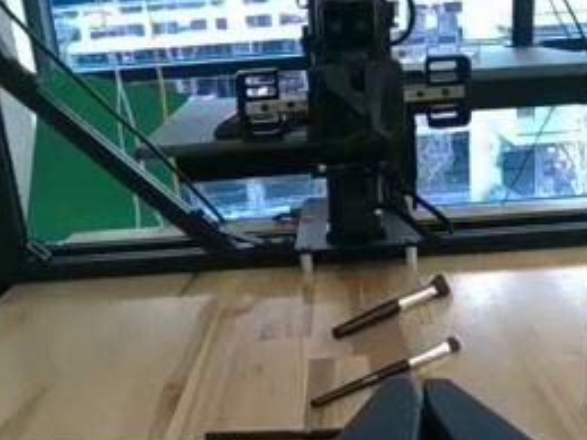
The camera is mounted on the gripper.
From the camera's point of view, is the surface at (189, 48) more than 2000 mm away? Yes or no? Yes
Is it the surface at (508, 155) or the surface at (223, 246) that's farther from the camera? The surface at (508, 155)
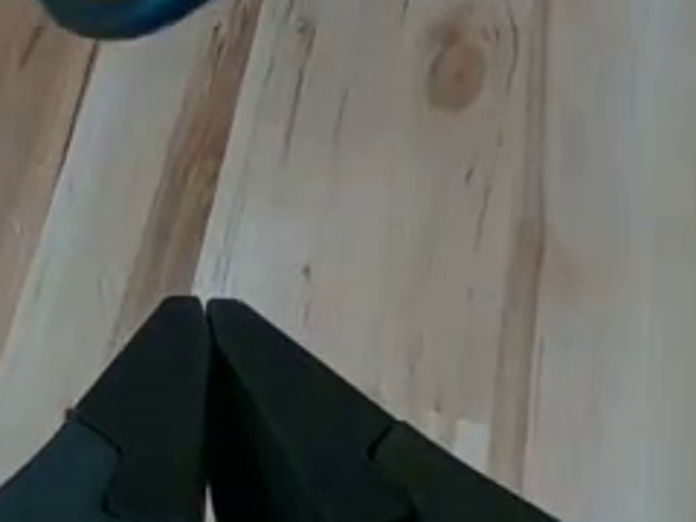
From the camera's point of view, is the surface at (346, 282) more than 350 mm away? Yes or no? No
